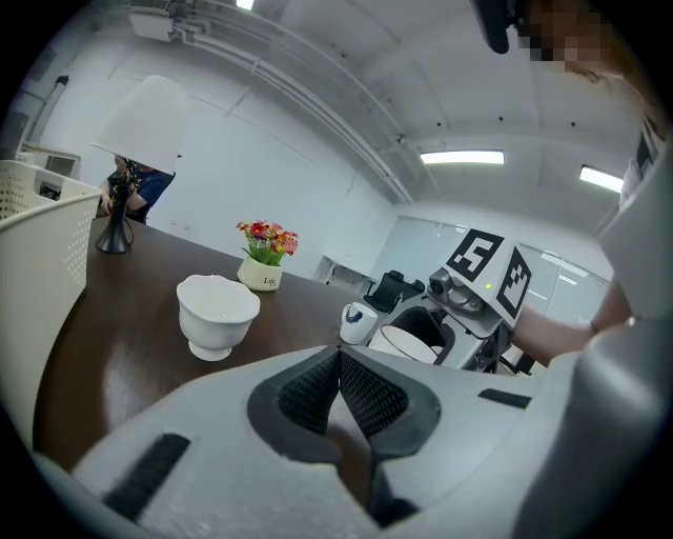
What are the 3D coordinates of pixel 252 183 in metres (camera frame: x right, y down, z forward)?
(-1.250, -1.271, 2.069)

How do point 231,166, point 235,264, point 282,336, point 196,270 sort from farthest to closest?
point 231,166
point 235,264
point 196,270
point 282,336

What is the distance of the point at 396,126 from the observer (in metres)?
1.780

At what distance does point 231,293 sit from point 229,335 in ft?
0.260

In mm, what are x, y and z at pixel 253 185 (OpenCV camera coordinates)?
(-1237, -1242, 2087)

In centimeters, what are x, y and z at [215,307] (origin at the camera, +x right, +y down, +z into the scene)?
(-17.3, 5.8, 19.2)

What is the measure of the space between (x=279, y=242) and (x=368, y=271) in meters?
3.538

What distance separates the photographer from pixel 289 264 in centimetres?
283.2

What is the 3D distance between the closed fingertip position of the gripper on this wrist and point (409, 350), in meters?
0.116

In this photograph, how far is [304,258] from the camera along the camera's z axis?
2941 millimetres

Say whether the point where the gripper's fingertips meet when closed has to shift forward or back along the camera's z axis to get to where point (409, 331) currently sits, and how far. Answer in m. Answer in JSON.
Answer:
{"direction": "forward", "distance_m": 0.096}

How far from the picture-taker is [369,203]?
327.7 cm

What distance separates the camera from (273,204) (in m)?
2.340

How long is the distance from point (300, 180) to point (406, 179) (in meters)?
2.491

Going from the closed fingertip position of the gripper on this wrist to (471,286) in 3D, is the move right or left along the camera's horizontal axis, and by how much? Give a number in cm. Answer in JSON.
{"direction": "right", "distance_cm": 11.3}

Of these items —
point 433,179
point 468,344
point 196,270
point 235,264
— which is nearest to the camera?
point 468,344

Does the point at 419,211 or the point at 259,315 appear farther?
the point at 419,211

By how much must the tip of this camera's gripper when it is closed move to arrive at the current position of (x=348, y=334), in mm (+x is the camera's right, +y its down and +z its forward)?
(24, 113, 267)

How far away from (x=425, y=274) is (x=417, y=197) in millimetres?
1826

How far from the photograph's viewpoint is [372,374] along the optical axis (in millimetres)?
68

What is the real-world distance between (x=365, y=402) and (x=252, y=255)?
43.0 centimetres

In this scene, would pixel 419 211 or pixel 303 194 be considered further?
pixel 419 211

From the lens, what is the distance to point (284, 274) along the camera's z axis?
668mm

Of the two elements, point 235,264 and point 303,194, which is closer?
point 235,264

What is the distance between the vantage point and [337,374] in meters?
0.095

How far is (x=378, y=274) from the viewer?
3454mm

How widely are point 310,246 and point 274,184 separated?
1.244 meters
